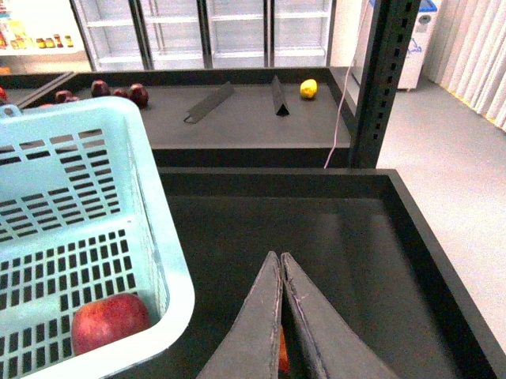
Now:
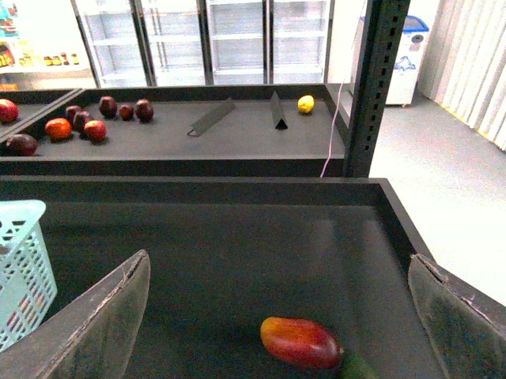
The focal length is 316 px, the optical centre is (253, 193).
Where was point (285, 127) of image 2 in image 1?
[287, 113]
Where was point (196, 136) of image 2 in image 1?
[193, 123]
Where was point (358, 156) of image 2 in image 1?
[366, 146]
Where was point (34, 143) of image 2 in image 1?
hidden
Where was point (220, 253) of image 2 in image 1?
[217, 251]
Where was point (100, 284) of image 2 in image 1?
on the gripper
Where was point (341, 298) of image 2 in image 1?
[348, 300]
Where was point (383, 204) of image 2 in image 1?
[392, 197]
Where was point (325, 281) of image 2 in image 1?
[330, 282]
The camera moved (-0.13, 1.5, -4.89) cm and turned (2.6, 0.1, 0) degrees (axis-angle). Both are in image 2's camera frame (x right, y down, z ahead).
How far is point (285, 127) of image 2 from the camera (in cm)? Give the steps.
Match in image 1: (287, 113)
Lens distortion: small
With the camera's turn undone = (287, 113) rotated by (-2.6, -0.1, 0) degrees = (286, 128)
Disparity in x = 286 - 285 = 1 px, too small to triangulate
Depth by eye ≈ 122.0 cm
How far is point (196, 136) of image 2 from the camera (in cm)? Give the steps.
Match in image 1: (193, 123)
Lens distortion: small
With the camera's turn undone = (193, 123) rotated by (-2.6, -0.1, 0) degrees = (193, 138)
Disparity in x = 193 - 196 = -3 px, too small to triangulate
Depth by eye ≈ 115.7 cm
